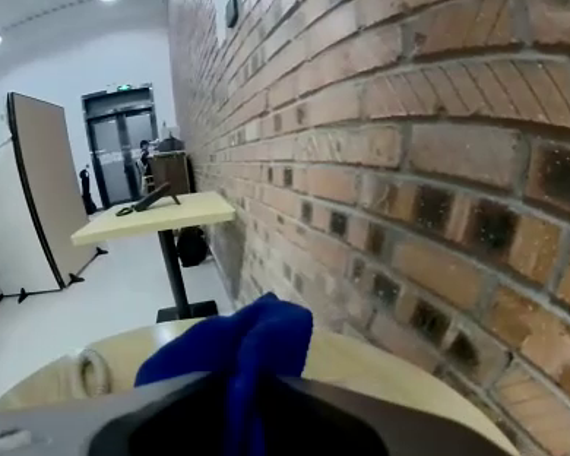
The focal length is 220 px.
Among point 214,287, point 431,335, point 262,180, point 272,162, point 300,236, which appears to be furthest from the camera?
point 214,287

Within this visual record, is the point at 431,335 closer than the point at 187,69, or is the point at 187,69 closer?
the point at 431,335

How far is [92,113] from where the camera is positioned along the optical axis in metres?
4.05

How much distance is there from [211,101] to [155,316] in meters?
1.40

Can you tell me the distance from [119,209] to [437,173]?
1.23 m

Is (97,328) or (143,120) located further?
(143,120)

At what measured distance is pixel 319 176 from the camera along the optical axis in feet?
1.32

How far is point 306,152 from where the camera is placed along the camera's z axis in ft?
1.40

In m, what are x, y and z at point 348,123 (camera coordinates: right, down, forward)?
(0.094, -0.151, 0.315)

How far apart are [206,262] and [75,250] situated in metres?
1.49

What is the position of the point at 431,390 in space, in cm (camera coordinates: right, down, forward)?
(16.7, 16.5, 18.3)

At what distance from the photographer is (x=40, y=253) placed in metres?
1.25

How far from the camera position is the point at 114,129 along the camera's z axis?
4.47 metres

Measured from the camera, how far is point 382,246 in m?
0.29

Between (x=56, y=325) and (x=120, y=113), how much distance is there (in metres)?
5.57

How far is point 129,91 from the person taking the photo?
14.283ft

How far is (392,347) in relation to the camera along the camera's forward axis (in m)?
0.28

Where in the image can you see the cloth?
(243, 338)
